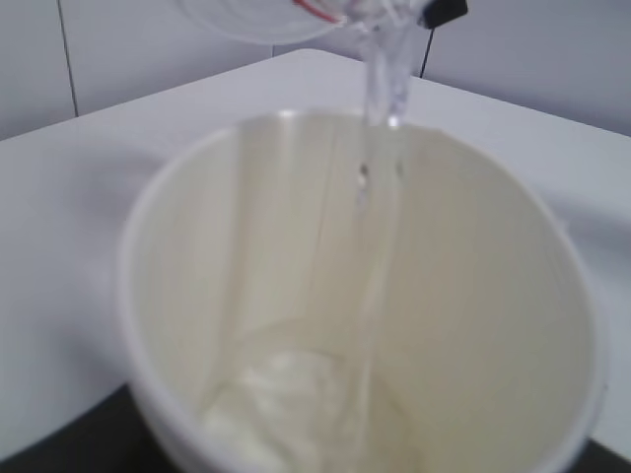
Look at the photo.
[request] Depth of pixel [473, 16] from the viewer? (Unit: cm) Round it. Digits only.
[reply] 61
[request] Depth of pixel [488, 105] from the viewer? (Unit: cm) Round it. Digits only.
[reply] 61
[request] Depth of pixel [319, 96] from the viewer? (Unit: cm) Round it. Digits only.
[reply] 56
